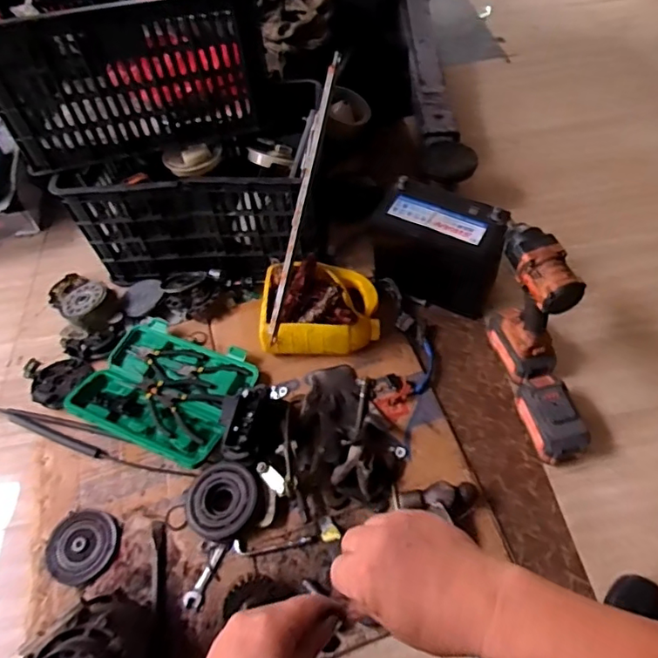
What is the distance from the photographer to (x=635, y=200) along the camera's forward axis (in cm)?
122.9

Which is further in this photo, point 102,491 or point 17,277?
point 17,277

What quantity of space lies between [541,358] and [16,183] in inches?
48.40

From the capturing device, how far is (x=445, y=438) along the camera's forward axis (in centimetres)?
95.8

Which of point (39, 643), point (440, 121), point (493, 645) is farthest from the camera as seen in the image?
point (440, 121)

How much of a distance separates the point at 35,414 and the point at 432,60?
1300mm

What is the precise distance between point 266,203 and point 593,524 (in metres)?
0.787

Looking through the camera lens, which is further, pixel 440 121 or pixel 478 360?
pixel 440 121

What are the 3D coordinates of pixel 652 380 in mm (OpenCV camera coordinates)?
(588, 88, 979)

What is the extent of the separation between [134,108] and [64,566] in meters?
0.782

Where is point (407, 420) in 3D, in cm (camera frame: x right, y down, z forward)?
(14.2, 15.6, 98.8)

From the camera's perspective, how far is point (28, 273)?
1.336 meters

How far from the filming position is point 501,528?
34.73 inches

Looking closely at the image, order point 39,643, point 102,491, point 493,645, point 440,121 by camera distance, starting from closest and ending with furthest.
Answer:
1. point 493,645
2. point 39,643
3. point 102,491
4. point 440,121

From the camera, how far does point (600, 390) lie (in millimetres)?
998

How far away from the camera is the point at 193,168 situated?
1104mm

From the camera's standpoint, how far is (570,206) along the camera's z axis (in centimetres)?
123.1

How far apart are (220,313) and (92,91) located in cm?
48.2

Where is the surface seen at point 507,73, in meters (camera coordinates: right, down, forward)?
(0.563, -0.806, 1.591)

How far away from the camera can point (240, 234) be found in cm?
111.9

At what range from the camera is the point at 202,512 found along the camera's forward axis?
0.899m

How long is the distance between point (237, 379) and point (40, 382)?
38.7 centimetres
